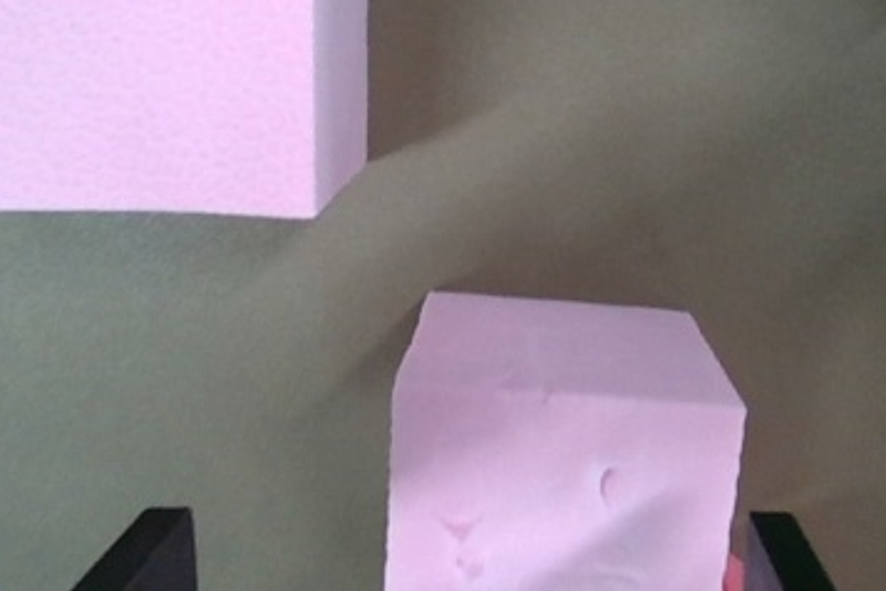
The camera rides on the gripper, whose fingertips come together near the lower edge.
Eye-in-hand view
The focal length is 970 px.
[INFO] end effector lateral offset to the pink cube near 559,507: 1.6 cm to the right.
